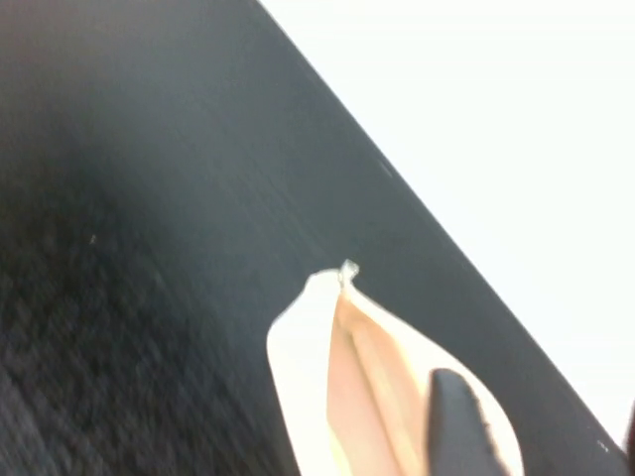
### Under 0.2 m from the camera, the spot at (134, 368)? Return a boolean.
false

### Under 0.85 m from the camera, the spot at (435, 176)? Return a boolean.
true

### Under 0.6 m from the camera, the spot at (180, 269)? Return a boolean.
true

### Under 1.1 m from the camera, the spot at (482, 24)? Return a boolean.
true

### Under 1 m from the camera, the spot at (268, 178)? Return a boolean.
true

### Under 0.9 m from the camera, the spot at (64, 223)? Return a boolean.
true

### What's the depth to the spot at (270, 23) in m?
about 0.518 m

